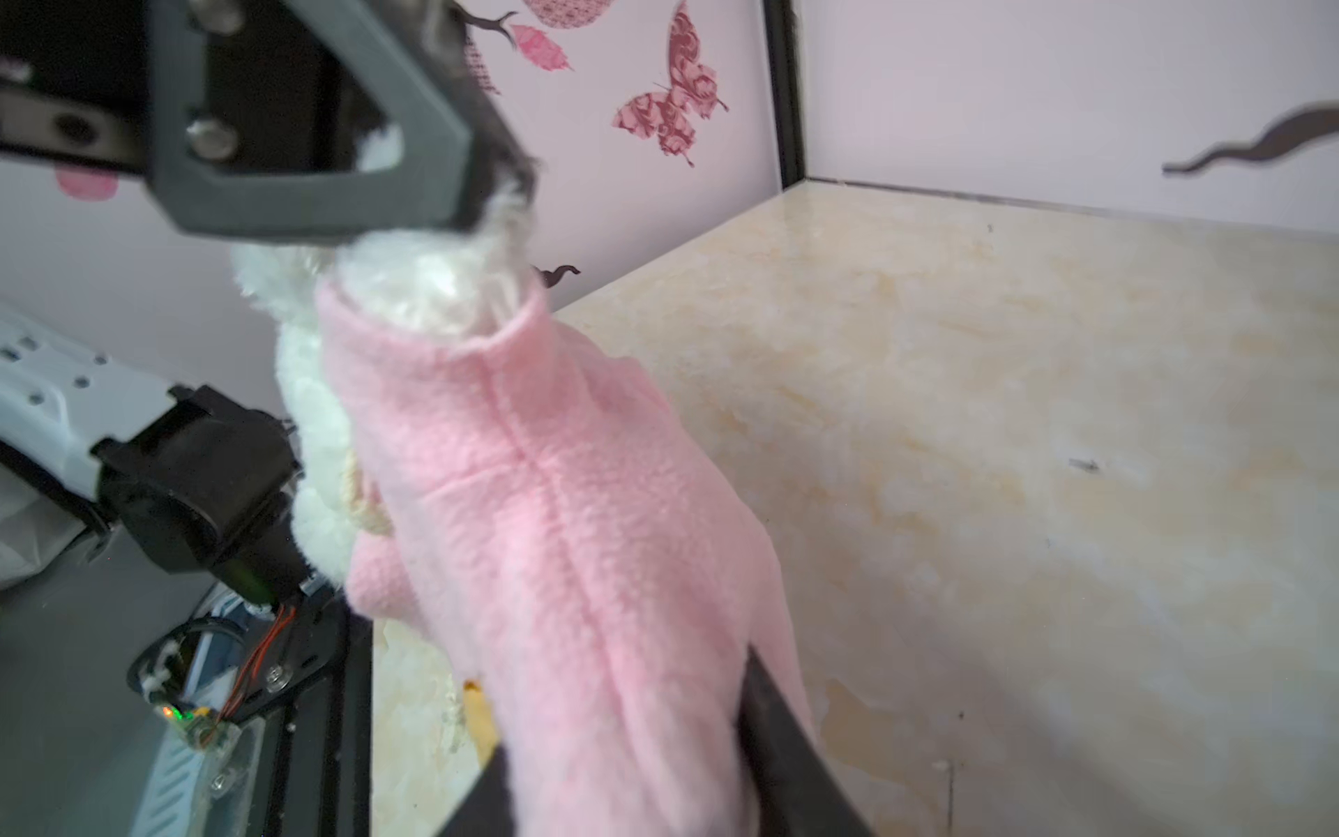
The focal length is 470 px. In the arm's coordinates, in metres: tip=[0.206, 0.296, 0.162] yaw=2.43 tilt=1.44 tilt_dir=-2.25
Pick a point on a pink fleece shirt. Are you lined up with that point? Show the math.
Pink fleece shirt: pixel (579, 559)
Going straight down, the gripper lands at: (644, 664)
Offset right in the picture ≈ 0.003 m
Offset up in the picture ≈ -0.009 m (as if seen from straight overhead; perspective puts the point's pixel above the landing spot)
Picture right, in the arm's axes = (cos(yaw), sin(yaw)) = (cos(2.43), sin(2.43)) = (-0.757, 0.653)
Picture up, in the arm's axes = (-sin(yaw), cos(yaw)) = (-0.653, -0.757)
Move = offset right × picture right + offset up × picture up = 0.003 × (-0.757, 0.653) + (-0.009) × (-0.653, -0.757) = (0.004, 0.009) m
Goal = tip + move = (0.206, 0.296) + (0.004, 0.009) = (0.210, 0.305) m
Length of the move = √(0.004² + 0.009²) = 0.010 m
Lined up (within 0.02 m)? 0.010 < 0.02, so yes
